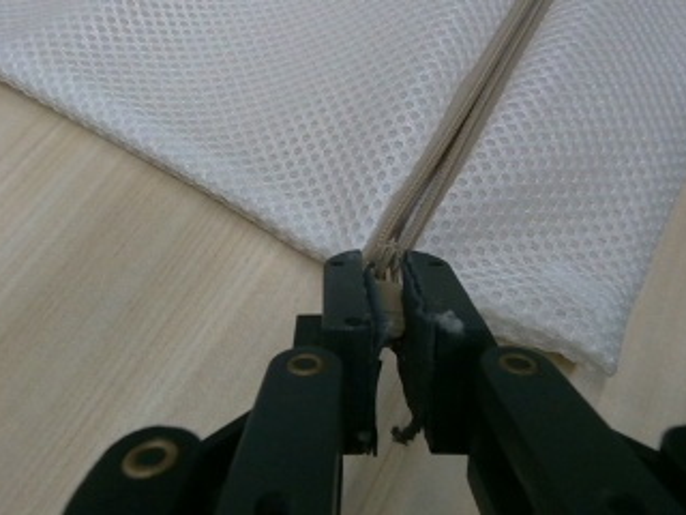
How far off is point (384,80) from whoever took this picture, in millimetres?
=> Its depth is about 182 mm.
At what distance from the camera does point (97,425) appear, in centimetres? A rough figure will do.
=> Close to 13 cm.
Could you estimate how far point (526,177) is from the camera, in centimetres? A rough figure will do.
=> Depth: 16 cm.
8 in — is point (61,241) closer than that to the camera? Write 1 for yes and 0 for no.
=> 1
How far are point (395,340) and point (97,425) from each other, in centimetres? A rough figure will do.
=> About 10 cm, straight-line.
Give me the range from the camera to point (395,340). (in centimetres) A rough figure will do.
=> Maybe 9 cm.
